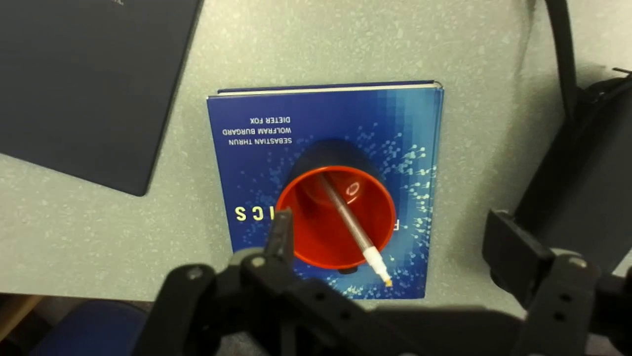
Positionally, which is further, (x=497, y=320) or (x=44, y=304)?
(x=44, y=304)

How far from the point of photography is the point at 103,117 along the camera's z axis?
36.3 centimetres

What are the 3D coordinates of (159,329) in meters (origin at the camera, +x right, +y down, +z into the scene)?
(-0.038, 0.036, 0.087)

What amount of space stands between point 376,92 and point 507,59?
12.7 centimetres

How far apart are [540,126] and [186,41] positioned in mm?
346

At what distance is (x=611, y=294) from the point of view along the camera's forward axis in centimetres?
11.0

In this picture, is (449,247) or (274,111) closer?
(274,111)

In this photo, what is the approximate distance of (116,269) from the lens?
45.4 centimetres

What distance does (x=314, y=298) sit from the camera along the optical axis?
91mm

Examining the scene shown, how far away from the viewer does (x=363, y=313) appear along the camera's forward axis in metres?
0.086

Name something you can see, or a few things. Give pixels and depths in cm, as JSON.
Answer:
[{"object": "blue book", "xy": [247, 173], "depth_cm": 34.9}, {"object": "grey worktop", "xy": [345, 44], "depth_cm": 33.0}, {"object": "red-lined mug", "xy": [318, 232], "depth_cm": 31.7}]

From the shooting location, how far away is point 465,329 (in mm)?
89

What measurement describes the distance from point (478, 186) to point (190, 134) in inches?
12.07

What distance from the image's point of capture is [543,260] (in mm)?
123

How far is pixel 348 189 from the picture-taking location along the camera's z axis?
34.5cm

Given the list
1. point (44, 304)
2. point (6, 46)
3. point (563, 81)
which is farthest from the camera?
point (44, 304)

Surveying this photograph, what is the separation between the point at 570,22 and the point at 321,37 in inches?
8.02

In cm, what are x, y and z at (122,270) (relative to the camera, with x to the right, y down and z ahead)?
(-24.4, 11.5, 45.5)
